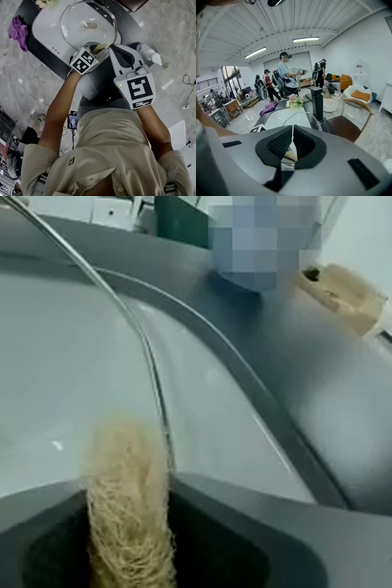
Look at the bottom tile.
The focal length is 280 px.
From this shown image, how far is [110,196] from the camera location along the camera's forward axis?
65.57 inches

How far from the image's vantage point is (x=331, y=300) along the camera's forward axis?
2133 mm

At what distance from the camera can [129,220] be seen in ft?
6.053

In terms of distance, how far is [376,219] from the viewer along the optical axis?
290.5cm

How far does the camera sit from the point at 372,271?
3.173 meters
